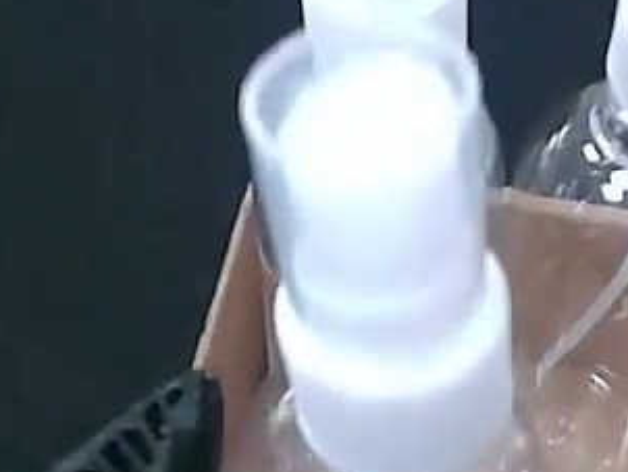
How much distance separates the camera from the surface at (181, 394)? (in centimeters)
Answer: 11.8 cm
Guess how far the surface at (215, 140) is from the lens. (in centimeters)
Answer: 28.4 cm
distance from camera to the surface at (32, 175)? (in centimeters)
Answer: 27.8 cm
77 cm: is the surface at (520, 9) farther than that from the camera?
Answer: no
Is the gap between the camera and the surface at (40, 7) smaller than 76 cm?
Answer: yes
